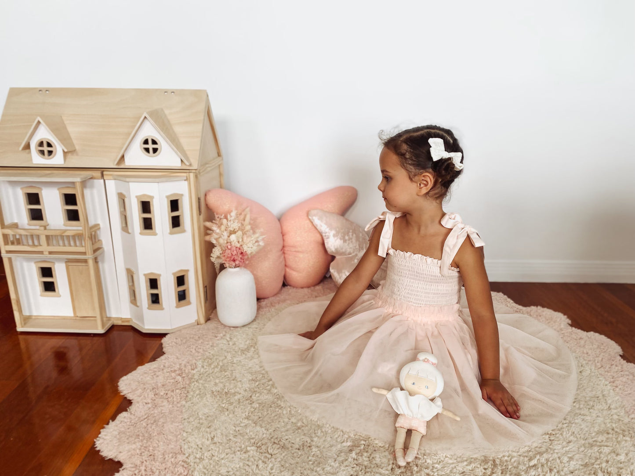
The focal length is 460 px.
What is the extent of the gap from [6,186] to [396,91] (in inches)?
59.5

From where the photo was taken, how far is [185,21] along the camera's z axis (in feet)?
6.14

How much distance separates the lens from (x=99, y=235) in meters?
1.60

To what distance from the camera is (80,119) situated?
1582 millimetres

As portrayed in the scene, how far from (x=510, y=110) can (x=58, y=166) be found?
1.78 meters

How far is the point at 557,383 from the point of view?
130 cm

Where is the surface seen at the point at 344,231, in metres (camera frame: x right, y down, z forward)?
(0.11, -0.03, 1.91)

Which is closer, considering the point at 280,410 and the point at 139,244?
the point at 280,410

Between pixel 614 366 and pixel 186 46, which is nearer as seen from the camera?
pixel 614 366

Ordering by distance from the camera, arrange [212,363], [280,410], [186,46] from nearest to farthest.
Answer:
[280,410], [212,363], [186,46]

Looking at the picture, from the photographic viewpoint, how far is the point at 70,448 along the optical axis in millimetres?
1106

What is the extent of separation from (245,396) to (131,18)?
1.56 meters

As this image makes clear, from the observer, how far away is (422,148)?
1239 mm

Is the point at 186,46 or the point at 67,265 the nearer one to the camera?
the point at 67,265

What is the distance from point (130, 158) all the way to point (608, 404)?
5.31ft

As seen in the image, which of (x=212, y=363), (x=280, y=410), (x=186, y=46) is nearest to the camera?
(x=280, y=410)

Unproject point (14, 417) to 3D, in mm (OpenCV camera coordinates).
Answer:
(-795, 473, 1207)

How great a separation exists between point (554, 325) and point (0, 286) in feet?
7.40

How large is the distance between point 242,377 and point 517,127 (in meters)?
1.55

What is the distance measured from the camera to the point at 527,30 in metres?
1.89

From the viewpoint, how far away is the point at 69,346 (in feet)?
5.08

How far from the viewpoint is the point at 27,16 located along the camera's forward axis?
6.14 feet

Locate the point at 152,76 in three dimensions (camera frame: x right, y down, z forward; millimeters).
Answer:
(-693, -681, 1934)
